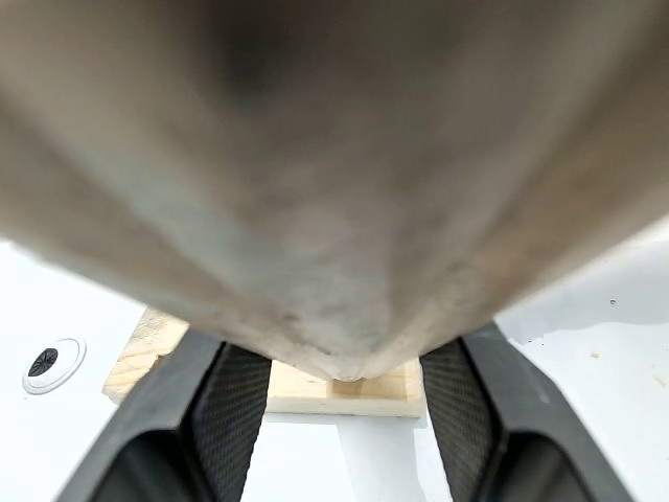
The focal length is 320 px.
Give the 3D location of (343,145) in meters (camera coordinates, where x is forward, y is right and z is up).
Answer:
(0.037, 0.000, 0.015)

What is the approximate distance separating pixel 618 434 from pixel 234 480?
0.224 m

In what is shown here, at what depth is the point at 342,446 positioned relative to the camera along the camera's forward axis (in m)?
0.199

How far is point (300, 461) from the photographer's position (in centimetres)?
19.7

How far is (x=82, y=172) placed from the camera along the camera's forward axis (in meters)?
0.038

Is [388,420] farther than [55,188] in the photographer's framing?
Yes

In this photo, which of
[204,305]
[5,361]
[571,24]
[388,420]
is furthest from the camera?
[5,361]

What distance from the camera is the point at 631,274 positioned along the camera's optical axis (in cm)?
24.7

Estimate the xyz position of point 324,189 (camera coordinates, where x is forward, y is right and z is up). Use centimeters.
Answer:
(4.1, -0.2, 1.1)

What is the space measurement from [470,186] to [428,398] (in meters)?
0.063

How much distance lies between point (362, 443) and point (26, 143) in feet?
0.686

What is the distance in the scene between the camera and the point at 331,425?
0.208 metres

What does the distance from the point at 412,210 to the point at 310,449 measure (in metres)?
0.200

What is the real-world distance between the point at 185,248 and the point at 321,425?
0.629 feet

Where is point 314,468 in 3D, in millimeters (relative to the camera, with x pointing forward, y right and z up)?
(194, -17, -118)

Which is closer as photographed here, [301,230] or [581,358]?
[301,230]

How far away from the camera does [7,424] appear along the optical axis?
0.782 ft

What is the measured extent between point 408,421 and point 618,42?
0.209 m

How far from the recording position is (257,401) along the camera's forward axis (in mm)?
81

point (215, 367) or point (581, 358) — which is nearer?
point (215, 367)

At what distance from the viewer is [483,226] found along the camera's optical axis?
0.147 feet

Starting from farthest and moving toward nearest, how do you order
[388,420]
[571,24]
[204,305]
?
[388,420]
[204,305]
[571,24]

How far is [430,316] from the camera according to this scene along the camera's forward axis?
0.210ft
